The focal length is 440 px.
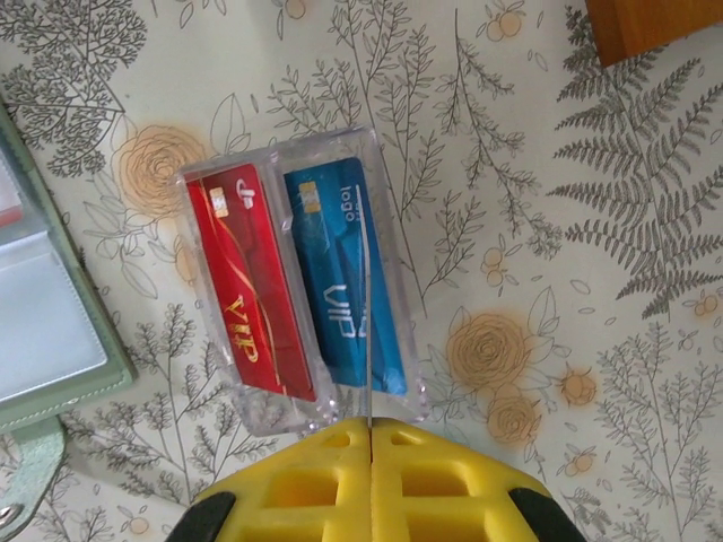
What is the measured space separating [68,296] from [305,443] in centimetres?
16.0

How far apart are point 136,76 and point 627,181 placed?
0.753ft

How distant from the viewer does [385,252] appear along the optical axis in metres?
0.14

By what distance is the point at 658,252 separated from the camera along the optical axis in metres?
0.22

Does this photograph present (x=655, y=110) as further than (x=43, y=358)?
Yes

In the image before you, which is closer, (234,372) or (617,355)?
(234,372)

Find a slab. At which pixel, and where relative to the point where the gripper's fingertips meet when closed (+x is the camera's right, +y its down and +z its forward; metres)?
(655, 23), offset (0.122, -0.141, 0.092)

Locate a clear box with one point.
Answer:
[226, 172]

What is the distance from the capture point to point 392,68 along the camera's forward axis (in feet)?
0.63

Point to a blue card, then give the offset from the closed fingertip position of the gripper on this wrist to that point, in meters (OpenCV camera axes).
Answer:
(333,265), offset (-0.012, -0.037, 0.066)

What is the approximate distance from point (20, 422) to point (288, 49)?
0.20 meters

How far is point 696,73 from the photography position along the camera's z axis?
209 mm

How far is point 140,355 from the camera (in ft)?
0.66

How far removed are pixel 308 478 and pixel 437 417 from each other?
0.17 meters

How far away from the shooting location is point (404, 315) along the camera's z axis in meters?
0.15

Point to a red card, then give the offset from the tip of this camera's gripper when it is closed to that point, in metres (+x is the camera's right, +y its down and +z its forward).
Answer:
(251, 296), offset (-0.045, -0.026, 0.078)

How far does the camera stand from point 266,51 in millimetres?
185

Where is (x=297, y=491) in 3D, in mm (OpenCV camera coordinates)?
(-11, 36, 72)

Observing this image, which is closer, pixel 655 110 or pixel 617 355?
pixel 655 110

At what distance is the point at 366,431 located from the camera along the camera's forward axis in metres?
0.08

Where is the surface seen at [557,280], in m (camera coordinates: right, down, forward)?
(0.096, 0.005, 0.220)
